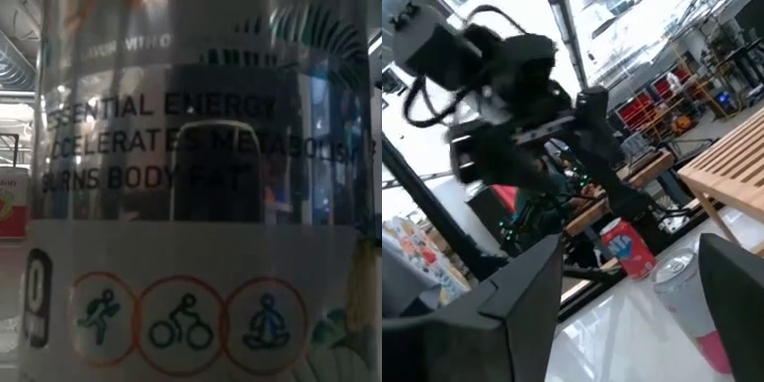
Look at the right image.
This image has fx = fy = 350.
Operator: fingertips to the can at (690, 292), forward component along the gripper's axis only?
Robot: Looks like 17.5 centimeters.
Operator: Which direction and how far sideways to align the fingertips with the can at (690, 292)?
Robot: For the can at (690, 292): 7.2 centimeters right.
